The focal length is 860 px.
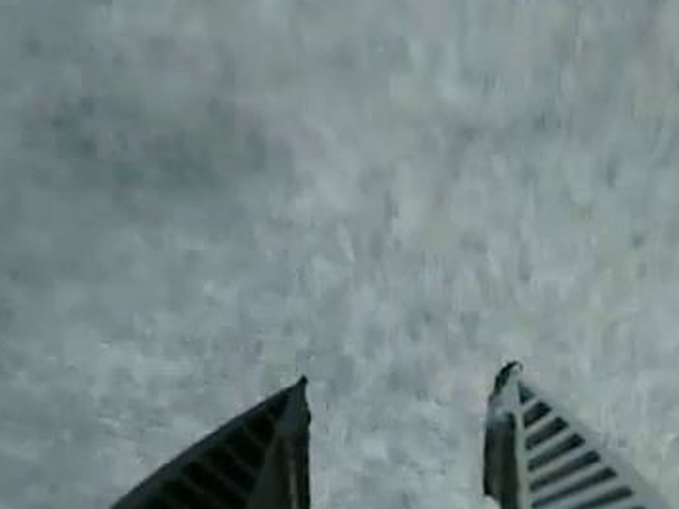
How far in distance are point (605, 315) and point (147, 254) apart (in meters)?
0.118

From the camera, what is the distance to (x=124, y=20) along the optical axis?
23.6cm

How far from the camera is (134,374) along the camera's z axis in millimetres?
228

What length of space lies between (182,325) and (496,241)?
3.33 inches

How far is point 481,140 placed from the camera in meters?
0.217

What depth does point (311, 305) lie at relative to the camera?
22.1 centimetres

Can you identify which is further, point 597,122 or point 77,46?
point 77,46

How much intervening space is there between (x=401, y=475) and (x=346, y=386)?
0.026 m

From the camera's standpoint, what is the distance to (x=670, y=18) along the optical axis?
0.212 metres

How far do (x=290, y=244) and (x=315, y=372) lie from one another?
3.4 cm

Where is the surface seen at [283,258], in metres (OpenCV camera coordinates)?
(-0.015, 0.001, 0.223)

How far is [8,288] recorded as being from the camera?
0.235 meters

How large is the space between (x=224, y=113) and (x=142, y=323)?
0.060 m

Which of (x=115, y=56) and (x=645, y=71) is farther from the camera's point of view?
(x=115, y=56)

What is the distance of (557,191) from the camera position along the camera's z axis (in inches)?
8.38

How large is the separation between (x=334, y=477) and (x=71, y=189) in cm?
10.4

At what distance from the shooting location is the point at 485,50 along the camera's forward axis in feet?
0.720

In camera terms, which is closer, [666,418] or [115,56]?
[666,418]

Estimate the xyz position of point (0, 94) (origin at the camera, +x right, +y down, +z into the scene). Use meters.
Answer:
(-0.093, -0.044, 0.240)

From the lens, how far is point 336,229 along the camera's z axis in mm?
221

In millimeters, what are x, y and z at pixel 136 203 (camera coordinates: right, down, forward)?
(-54, -14, 231)
